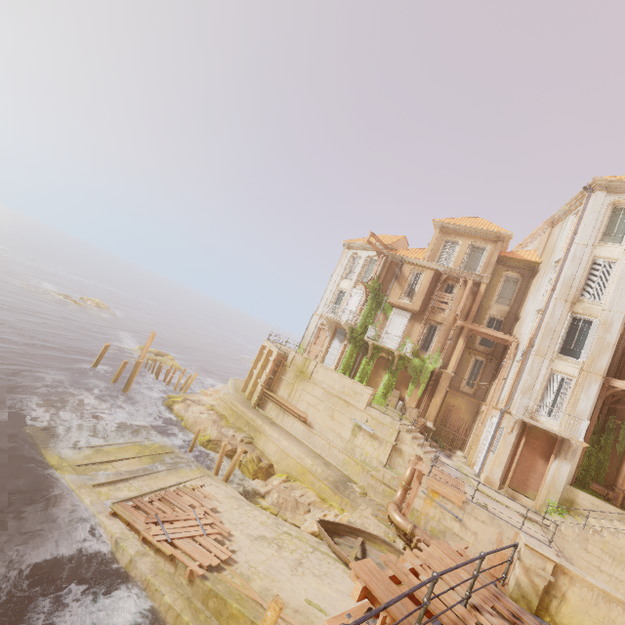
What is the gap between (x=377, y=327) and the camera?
28297 mm

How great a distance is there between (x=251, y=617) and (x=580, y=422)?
62.1ft

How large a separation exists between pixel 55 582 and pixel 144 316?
68934 millimetres

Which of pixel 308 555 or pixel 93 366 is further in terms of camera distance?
pixel 93 366

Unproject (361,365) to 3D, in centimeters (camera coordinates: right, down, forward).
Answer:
(434, 469, 2752)

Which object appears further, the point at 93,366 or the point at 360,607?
the point at 93,366

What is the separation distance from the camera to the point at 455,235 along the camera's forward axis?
27.4 metres

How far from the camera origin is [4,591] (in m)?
9.48

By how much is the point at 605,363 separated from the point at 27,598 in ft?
89.3

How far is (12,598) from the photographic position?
9.38m

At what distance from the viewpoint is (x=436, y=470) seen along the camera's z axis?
56.3 feet

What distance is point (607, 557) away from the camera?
14.1 meters

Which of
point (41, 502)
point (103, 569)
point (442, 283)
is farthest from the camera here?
point (442, 283)

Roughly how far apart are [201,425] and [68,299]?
4230 cm

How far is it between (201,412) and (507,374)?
23284 mm

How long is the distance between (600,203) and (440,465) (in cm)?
1948

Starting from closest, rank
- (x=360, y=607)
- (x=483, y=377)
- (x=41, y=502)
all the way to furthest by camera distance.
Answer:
(x=360, y=607), (x=41, y=502), (x=483, y=377)

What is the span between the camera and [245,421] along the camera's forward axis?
78.7 feet

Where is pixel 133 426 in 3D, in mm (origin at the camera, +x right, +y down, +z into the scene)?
(-12060, 7657, 21031)

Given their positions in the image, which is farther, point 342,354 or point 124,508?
point 342,354

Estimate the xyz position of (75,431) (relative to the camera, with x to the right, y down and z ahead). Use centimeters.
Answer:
(-1350, 676, 1781)

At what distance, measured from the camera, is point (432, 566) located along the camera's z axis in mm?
6199

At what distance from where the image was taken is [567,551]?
1470cm
